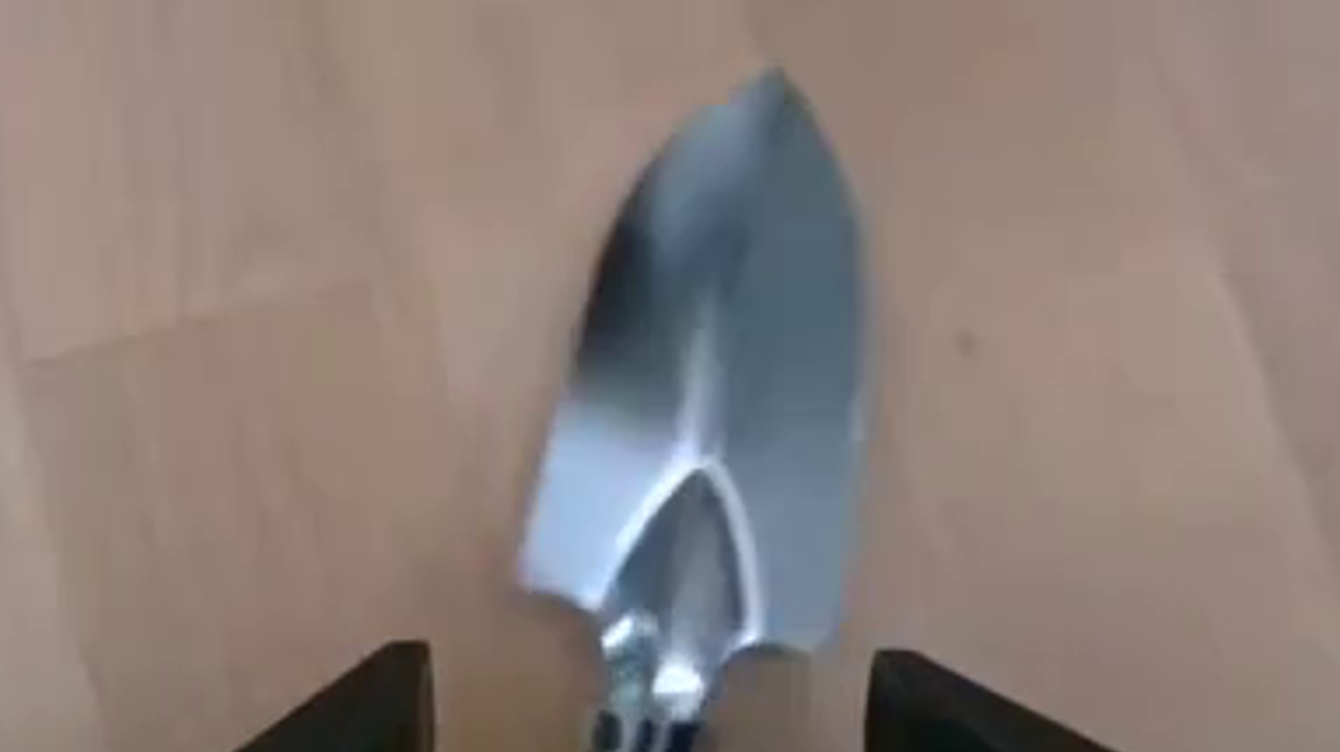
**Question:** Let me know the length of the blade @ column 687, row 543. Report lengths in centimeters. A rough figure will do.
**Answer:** 7 cm or so.

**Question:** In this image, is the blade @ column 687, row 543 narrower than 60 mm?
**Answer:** yes

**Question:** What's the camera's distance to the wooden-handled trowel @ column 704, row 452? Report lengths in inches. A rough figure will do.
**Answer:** Somewhere near 5 in.

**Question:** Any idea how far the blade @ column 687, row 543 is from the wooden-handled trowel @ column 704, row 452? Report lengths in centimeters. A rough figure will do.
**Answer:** 1 cm or so.

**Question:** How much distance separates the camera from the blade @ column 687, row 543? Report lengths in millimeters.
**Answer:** Its depth is about 123 mm.

